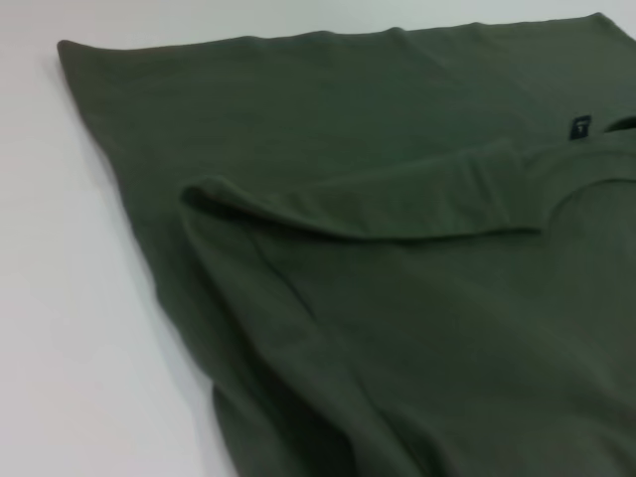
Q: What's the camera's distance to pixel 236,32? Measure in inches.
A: Around 19 in.
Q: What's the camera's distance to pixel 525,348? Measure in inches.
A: Around 11 in.
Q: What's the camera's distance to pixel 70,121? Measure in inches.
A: Around 14 in.
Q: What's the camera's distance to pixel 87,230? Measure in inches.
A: Around 12 in.
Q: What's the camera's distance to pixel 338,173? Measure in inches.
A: Around 14 in.
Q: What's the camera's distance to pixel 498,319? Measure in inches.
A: Around 11 in.
